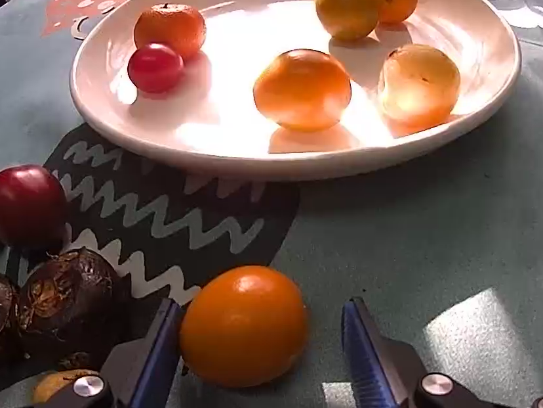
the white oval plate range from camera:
11 inches
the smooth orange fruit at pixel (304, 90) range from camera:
6 inches
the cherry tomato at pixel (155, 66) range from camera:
8 inches
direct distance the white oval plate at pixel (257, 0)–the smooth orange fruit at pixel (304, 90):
7 inches
